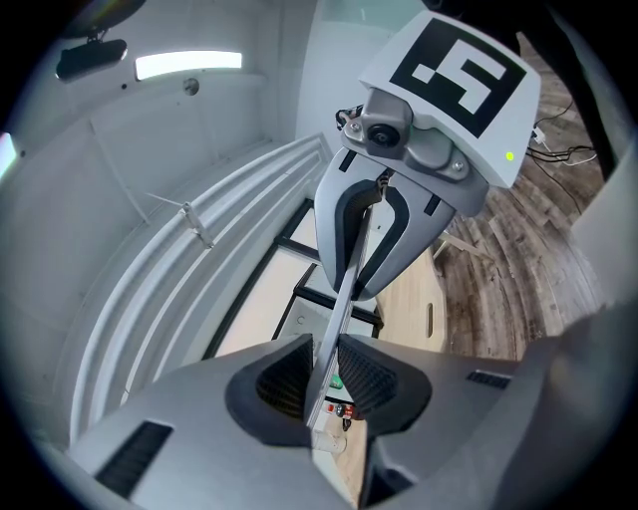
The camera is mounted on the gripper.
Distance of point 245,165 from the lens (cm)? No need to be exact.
Point 245,165 sits about 112cm away.
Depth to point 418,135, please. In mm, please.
Approximately 84mm.
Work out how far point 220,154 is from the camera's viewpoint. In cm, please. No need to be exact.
186cm, roughly.
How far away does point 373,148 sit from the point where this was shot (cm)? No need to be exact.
It's 10cm away.
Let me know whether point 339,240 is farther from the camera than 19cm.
Nope
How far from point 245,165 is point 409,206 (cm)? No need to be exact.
Roughly 146cm in a straight line.
